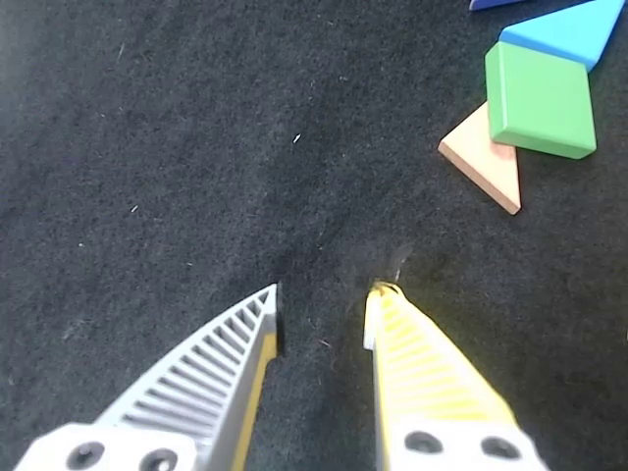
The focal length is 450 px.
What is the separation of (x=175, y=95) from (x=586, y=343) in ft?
0.55

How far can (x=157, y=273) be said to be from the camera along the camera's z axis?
0.16 meters

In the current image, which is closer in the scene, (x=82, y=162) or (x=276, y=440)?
(x=276, y=440)

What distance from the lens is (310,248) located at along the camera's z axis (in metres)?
0.15

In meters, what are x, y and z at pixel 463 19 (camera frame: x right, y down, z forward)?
(0.061, -0.080, 0.170)

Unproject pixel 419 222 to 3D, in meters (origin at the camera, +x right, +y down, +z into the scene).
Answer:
(0.040, -0.002, 0.152)

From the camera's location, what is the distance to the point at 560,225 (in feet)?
0.48

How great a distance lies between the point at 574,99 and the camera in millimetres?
146

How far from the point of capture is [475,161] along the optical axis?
5.81 inches

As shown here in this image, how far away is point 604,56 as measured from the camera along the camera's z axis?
16.0cm

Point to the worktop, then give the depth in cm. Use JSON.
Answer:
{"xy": [148, 148], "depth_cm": 17.2}

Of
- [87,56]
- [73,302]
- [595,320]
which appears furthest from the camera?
[87,56]

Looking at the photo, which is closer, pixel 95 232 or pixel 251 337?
pixel 251 337

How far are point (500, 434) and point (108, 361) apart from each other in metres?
0.13

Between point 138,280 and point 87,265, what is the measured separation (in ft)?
0.07

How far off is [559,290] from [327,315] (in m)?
0.07

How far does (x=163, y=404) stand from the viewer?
3.36 inches

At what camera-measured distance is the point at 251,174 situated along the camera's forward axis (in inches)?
6.46
